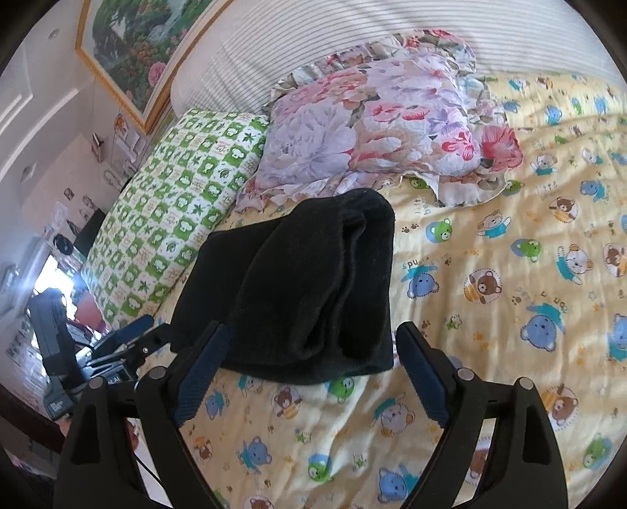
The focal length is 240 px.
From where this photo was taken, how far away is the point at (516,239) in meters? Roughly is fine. 0.14 meters.
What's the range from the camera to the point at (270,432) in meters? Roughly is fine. 0.16 meters.
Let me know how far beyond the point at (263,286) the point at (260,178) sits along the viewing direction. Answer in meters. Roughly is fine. 0.25 meters.
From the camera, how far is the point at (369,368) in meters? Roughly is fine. 0.15 meters.
